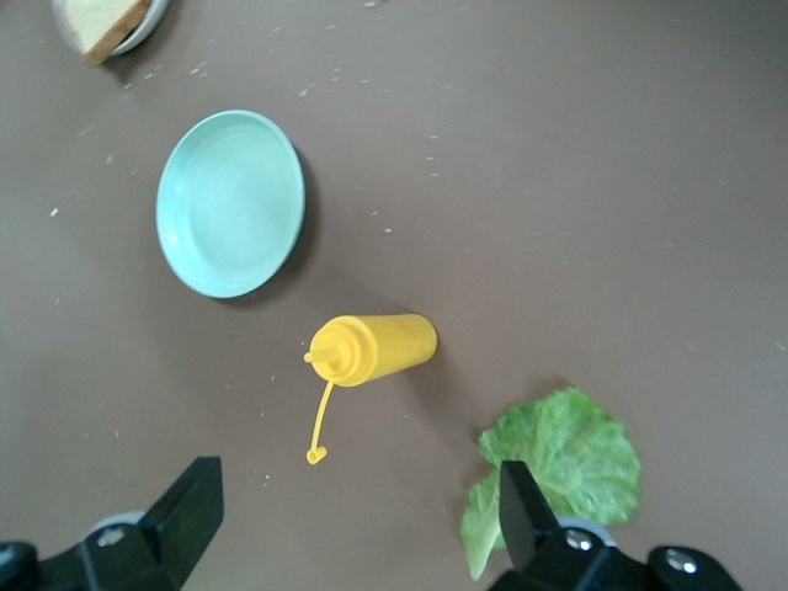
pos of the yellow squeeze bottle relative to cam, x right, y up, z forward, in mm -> (-25, -34, 305)
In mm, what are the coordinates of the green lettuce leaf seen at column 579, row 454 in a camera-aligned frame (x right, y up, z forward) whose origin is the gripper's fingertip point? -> (154, -65, 210)
